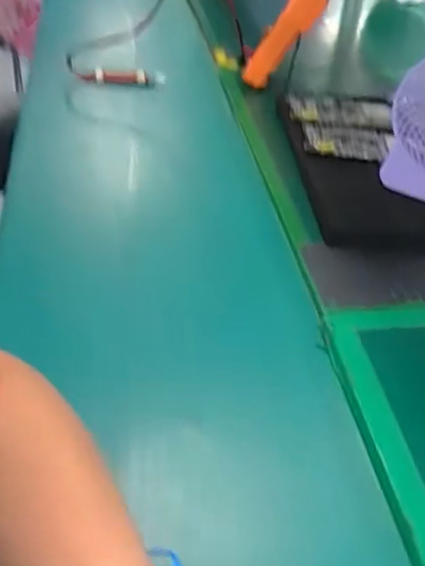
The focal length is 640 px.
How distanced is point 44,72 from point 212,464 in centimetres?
65.8

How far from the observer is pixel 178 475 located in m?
1.010

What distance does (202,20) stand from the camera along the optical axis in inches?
49.47

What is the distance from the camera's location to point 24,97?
3.218 ft

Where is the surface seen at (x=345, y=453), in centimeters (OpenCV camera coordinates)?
(18.8, 24.0, 91.4)

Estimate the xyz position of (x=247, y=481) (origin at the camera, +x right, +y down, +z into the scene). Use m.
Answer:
(0.053, 0.294, 0.975)

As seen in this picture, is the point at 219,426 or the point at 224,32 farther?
the point at 224,32

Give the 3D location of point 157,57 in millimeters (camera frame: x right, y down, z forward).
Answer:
(-104, -428, 1207)

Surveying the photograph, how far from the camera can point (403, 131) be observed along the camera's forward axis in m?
0.685

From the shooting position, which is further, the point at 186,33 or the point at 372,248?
the point at 186,33

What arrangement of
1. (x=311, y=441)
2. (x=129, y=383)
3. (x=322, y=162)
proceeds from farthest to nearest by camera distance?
(x=129, y=383) → (x=311, y=441) → (x=322, y=162)

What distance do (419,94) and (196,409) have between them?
1.931 feet

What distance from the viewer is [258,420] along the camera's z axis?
3.201 ft

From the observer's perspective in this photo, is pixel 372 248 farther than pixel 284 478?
No

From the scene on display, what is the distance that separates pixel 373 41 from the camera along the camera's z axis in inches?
56.35

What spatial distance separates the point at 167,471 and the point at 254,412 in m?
0.167

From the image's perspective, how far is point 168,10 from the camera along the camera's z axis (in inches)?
46.72

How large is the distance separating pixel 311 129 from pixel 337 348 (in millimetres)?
356

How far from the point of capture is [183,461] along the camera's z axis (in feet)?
3.318

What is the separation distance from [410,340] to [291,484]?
42.7cm

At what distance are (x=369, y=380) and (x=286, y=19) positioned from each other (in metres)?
0.588

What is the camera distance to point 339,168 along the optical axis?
0.765m

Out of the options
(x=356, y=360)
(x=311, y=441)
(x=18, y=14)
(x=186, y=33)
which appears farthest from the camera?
(x=18, y=14)
